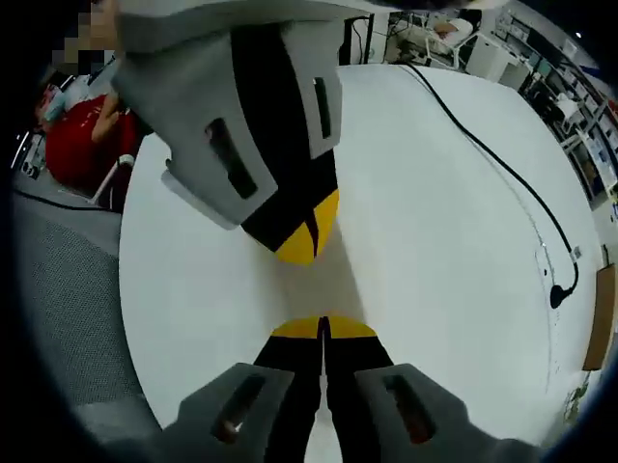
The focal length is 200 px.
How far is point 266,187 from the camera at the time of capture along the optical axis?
6.7 centimetres

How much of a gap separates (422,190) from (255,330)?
218 mm

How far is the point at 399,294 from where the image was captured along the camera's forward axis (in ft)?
0.537

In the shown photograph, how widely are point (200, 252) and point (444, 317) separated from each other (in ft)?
0.821

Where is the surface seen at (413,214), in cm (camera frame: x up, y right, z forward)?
(1.1, 9.5, 19.1)

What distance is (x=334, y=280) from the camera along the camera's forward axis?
0.172m

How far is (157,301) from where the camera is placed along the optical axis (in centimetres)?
16.5

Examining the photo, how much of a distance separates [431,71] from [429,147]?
30.2 cm

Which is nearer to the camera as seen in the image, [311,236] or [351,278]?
[311,236]

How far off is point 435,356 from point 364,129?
26.8 centimetres

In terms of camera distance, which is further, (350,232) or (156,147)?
(156,147)

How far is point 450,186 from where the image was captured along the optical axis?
0.665 feet

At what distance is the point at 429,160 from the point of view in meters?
0.217

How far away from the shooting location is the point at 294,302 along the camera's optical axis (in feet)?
0.544

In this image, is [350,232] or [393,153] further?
[393,153]

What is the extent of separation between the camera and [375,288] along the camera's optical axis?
0.548 feet

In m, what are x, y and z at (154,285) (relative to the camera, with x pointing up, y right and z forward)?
(-0.069, -0.192, 0.172)

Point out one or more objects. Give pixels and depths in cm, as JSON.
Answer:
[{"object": "pale strip", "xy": [338, 285], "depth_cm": 17.0}]
